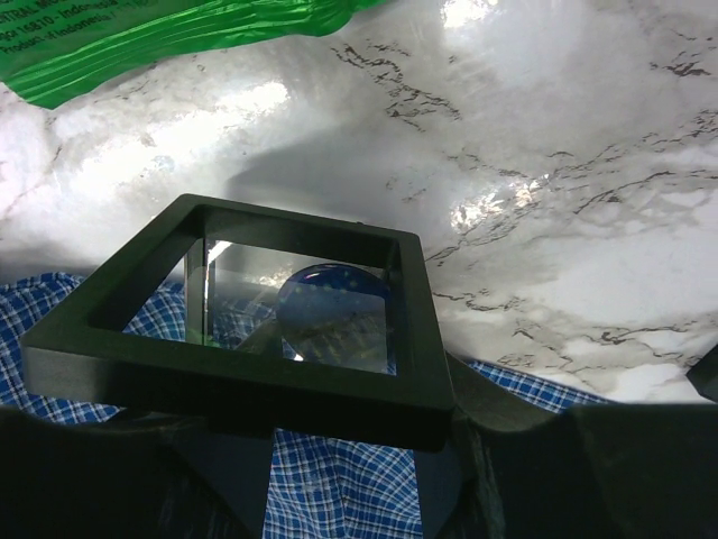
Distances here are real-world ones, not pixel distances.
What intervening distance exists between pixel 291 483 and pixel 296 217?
0.070 metres

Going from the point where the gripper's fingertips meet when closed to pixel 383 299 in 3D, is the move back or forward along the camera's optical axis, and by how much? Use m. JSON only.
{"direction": "back", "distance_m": 0.023}

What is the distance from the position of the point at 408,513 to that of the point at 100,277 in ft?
0.246

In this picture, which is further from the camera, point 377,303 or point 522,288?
point 522,288

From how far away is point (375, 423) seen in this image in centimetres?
7.6

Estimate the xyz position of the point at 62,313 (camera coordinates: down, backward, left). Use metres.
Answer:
(0.008, -0.080, 0.055)

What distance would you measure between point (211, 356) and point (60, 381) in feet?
0.086

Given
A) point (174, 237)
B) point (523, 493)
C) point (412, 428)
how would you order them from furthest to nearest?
point (174, 237) > point (412, 428) > point (523, 493)

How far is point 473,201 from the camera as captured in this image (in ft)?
0.480

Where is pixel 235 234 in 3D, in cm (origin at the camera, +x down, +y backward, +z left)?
(-1.1, -12.8, 3.7)

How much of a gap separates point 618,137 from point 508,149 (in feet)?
0.109

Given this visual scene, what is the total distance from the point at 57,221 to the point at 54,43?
78mm

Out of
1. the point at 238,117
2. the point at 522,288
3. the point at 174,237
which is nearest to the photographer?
the point at 174,237

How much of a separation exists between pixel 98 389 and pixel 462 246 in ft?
0.381

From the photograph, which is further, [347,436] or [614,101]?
[614,101]

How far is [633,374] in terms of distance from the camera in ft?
0.575

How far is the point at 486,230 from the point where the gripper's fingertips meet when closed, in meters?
0.059

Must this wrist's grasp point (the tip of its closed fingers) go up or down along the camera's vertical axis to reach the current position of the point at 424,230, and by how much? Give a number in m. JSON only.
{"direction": "up", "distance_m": 0.034}

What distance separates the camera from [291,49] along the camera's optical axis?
12.9cm

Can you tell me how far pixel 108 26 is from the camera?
0.099m

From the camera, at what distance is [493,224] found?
0.490ft

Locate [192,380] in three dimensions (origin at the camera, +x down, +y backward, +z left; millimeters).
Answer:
(18, -74, 29)

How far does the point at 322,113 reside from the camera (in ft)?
0.447

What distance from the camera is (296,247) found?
129mm

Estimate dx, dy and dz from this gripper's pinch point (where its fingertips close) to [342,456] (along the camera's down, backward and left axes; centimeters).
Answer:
(6.2, -4.6, 0.2)

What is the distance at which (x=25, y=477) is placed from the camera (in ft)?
0.103

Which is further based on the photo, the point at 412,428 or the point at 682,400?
the point at 682,400
